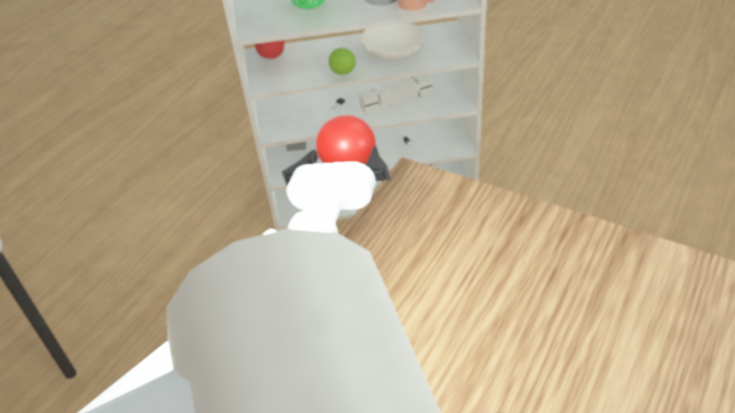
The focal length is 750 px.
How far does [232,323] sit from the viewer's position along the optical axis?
281mm

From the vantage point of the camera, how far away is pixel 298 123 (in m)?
2.024

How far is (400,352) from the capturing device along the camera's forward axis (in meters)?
0.283

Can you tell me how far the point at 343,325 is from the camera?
0.277 m

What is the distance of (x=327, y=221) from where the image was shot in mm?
876

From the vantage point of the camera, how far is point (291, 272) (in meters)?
0.292

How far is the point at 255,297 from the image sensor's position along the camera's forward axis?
0.284 meters
